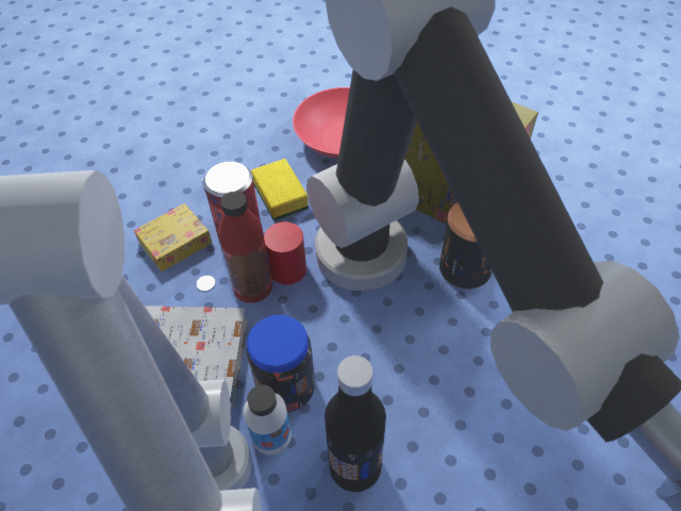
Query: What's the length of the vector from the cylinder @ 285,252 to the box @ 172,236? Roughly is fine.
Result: The Euclidean distance from the cylinder @ 285,252 to the box @ 172,236 measures 187 mm.
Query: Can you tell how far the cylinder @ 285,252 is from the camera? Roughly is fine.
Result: Looking through the camera, the cylinder @ 285,252 is about 817 mm away.
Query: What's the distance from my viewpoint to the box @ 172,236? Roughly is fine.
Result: Measured from the camera, the box @ 172,236 is 894 mm away.
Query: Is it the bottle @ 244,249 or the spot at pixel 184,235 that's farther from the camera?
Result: Of the bottle @ 244,249 and the spot at pixel 184,235, the more remote from the camera is the spot at pixel 184,235.
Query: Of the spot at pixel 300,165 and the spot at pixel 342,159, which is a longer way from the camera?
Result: Between the spot at pixel 300,165 and the spot at pixel 342,159, the greater distance from the camera belongs to the spot at pixel 300,165.
